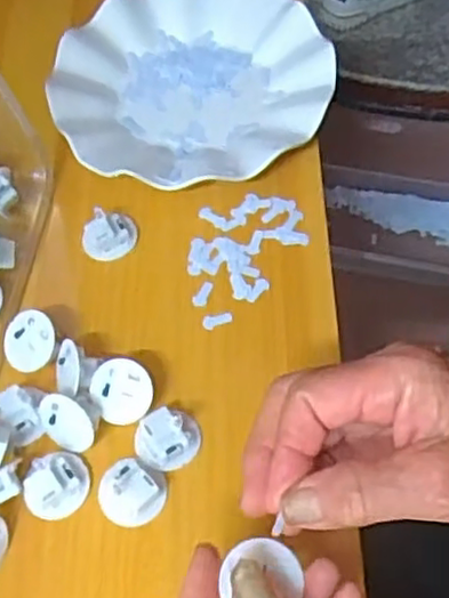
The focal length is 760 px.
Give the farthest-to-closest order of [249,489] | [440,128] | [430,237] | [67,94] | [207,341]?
1. [440,128]
2. [430,237]
3. [67,94]
4. [207,341]
5. [249,489]

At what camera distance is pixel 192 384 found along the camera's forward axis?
0.411m

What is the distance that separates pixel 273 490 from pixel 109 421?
126 mm

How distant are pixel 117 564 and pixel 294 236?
0.681 ft

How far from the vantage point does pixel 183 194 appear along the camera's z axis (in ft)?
1.548

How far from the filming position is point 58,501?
37.3cm

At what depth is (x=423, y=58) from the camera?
1.145 metres

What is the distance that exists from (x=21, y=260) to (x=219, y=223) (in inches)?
4.72

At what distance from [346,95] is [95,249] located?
0.836 meters

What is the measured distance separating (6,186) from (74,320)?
0.303 ft

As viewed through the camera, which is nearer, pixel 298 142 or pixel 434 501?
pixel 434 501

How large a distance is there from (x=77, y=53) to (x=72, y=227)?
0.425ft

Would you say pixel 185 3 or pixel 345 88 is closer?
pixel 185 3

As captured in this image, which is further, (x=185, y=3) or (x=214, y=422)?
(x=185, y=3)

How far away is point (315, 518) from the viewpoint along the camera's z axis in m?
0.291

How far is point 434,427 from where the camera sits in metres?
0.283

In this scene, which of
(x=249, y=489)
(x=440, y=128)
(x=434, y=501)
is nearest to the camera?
(x=434, y=501)

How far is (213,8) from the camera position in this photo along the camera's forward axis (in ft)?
1.764

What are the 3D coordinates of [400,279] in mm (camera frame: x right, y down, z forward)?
(234, -27, 1005)

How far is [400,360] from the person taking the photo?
0.287 m

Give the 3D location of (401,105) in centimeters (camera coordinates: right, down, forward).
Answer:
(27.4, -30.0, 116.0)

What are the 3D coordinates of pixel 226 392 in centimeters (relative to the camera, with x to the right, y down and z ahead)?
(0.1, 5.0, 40.7)

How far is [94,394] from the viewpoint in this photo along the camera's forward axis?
0.393 metres
